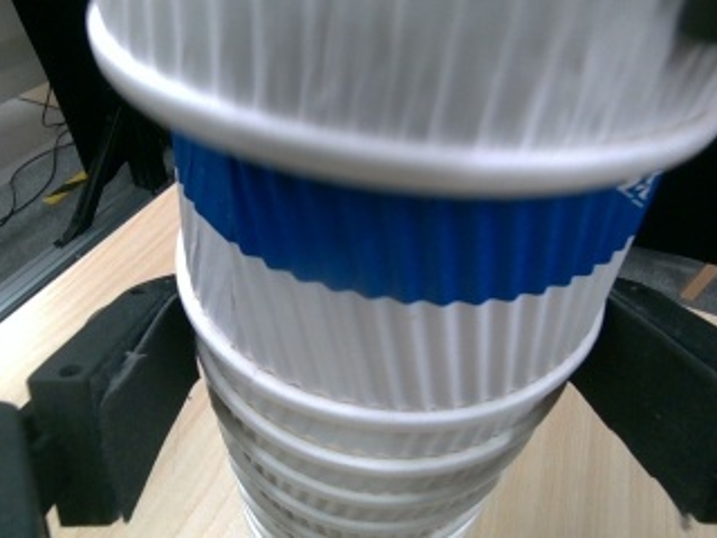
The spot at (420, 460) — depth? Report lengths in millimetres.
73 millimetres
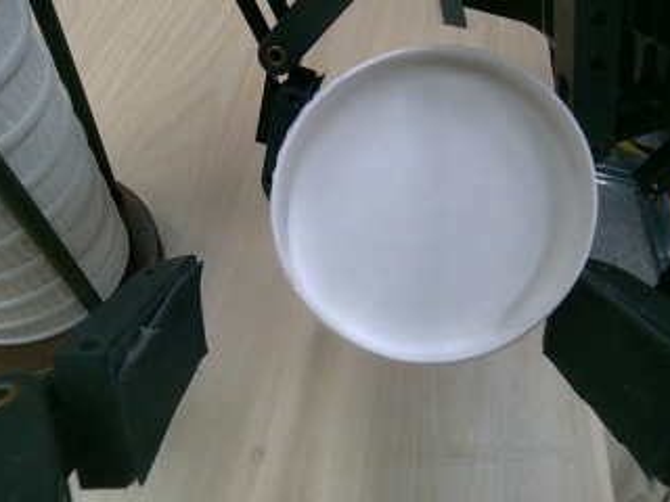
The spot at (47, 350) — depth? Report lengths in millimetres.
178 millimetres
